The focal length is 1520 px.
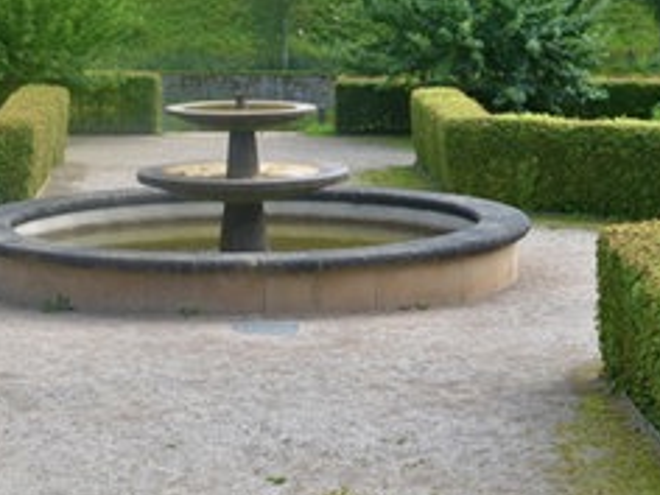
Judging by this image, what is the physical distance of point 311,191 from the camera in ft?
48.0

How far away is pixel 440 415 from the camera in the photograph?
32.5 ft

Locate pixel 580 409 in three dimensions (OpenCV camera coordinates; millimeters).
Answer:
(1623, 1047, 10097)

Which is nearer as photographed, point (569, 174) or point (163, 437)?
point (163, 437)

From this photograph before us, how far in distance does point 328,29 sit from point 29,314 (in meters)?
21.2

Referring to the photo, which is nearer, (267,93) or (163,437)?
(163,437)

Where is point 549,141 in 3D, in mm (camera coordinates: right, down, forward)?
(2827, -1380, 19704)

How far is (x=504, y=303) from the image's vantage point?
13729mm

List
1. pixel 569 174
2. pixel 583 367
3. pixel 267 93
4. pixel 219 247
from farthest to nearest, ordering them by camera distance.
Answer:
pixel 267 93, pixel 569 174, pixel 219 247, pixel 583 367

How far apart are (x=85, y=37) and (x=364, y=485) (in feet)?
66.8

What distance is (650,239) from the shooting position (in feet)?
34.9

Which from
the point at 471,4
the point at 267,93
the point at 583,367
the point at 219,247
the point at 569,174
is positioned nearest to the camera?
the point at 583,367

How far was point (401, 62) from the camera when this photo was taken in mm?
27688

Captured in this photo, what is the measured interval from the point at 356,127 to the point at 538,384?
70.3ft

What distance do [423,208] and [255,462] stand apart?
7.94 metres

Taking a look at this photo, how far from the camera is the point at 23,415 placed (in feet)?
32.2

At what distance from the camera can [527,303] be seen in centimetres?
1372

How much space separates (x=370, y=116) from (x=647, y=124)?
12977mm

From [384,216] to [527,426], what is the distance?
722 cm

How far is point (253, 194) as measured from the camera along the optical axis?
14.3 m

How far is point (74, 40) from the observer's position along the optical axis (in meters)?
27.5

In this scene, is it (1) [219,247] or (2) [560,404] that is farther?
(1) [219,247]

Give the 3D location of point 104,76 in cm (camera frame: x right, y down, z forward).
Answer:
(-458, -346, 3052)
